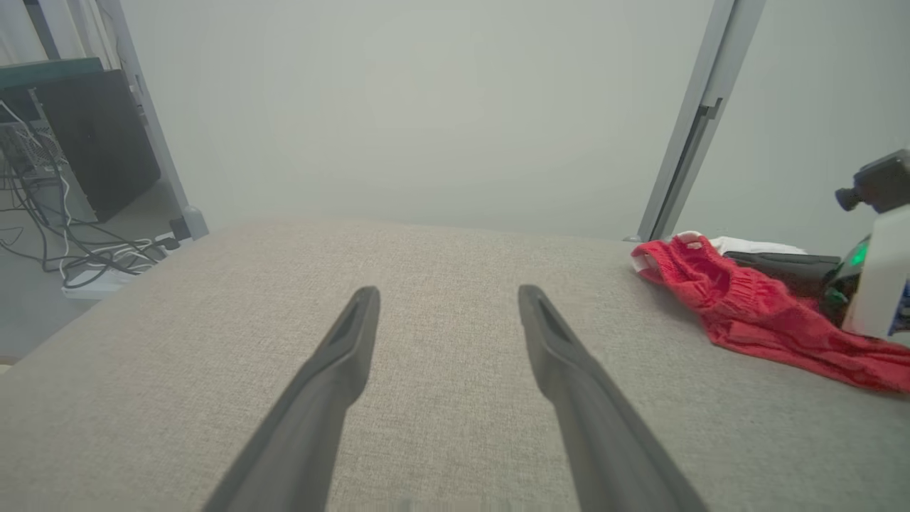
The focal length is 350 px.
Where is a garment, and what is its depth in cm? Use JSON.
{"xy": [766, 324], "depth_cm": 23.9}
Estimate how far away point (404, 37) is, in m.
0.58
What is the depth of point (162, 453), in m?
0.18
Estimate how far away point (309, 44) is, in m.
0.60
